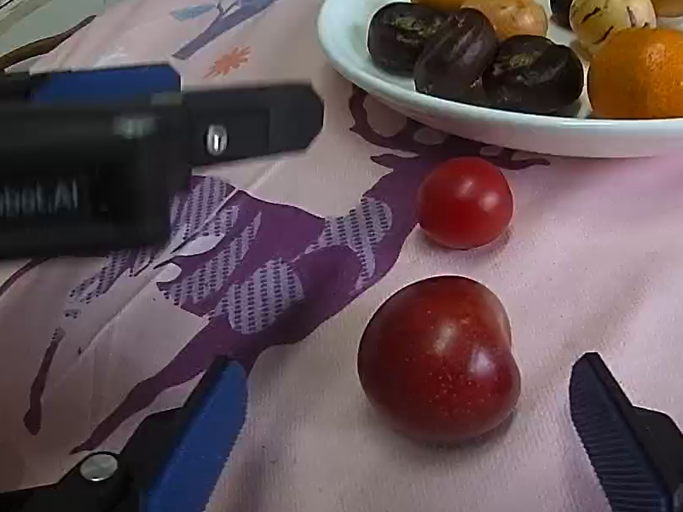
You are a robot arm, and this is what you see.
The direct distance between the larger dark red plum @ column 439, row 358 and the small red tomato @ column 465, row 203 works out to 5.9 centimeters.
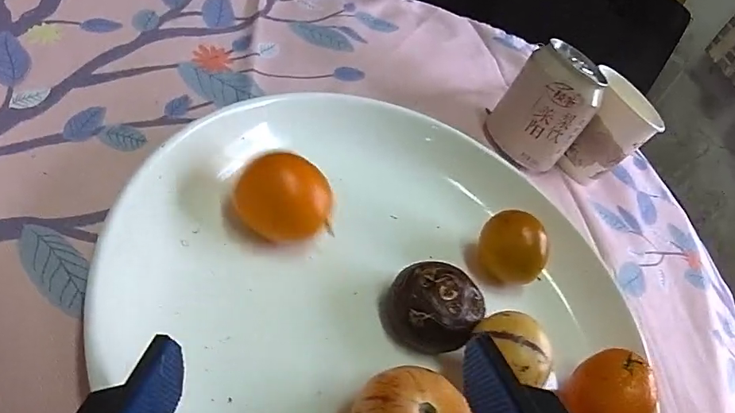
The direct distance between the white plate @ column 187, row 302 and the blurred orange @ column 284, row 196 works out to 5.5 centimeters.
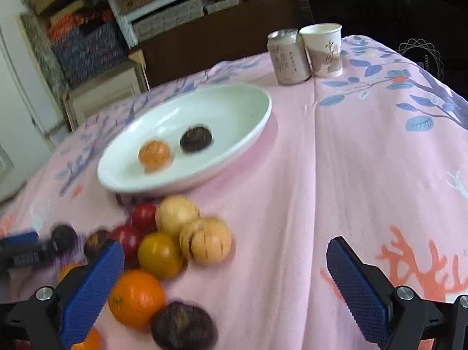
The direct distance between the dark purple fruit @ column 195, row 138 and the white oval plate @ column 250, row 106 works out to 10.1 centimeters.
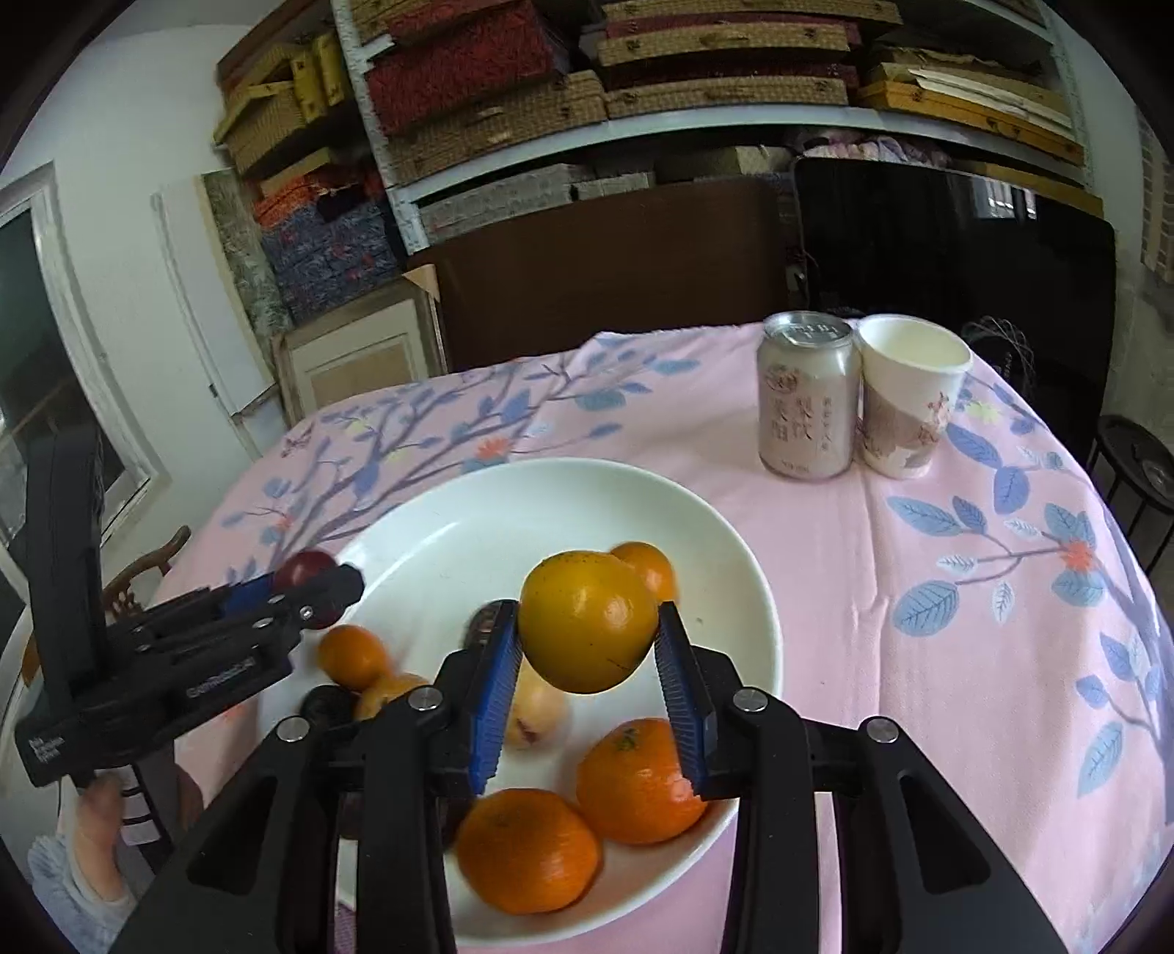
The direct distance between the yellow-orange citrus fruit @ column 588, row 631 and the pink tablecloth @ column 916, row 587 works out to 17.6 centimeters.
